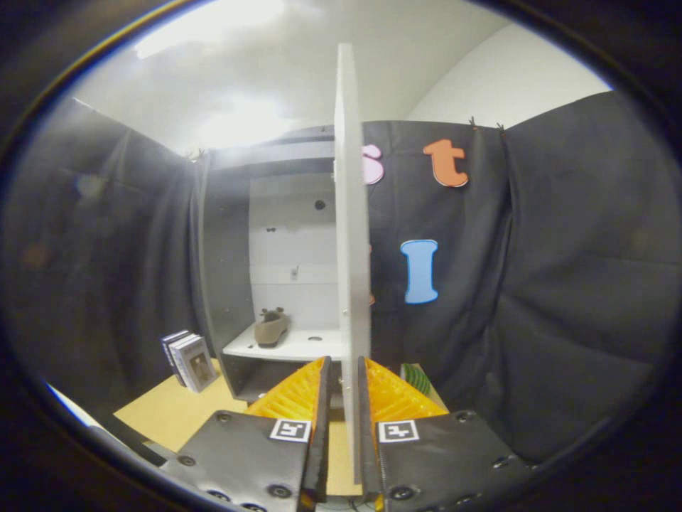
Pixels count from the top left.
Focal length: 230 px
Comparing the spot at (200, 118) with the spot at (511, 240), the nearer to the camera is the spot at (511, 240).
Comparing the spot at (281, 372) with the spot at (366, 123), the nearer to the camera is the spot at (281, 372).
